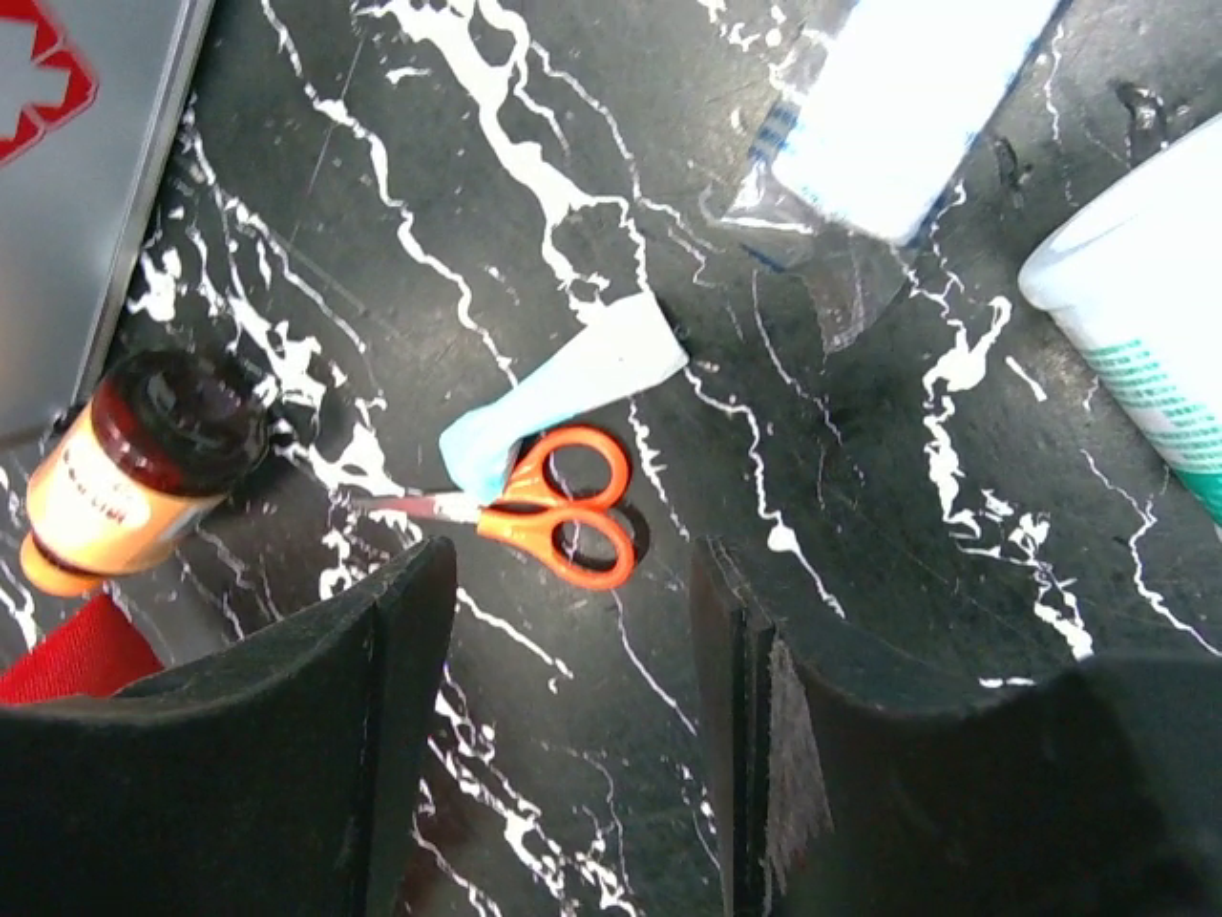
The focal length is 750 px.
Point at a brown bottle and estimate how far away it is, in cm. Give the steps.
Location: (172, 428)
Endpoints: (77, 420), (188, 527)
Apparent size = √((188 − 77)² + (527 − 420)²) = 154 px
True size ≈ 4.0 cm
Depth = focal length × true size / apparent size = 750 × 4.0 / 154 = 19.5 cm
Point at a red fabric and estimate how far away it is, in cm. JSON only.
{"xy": [96, 654], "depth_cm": 23.6}
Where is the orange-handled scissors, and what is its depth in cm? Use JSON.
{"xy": [531, 526], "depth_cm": 20.2}
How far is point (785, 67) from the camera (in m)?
0.146
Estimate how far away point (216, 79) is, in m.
0.193
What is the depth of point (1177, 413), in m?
0.112
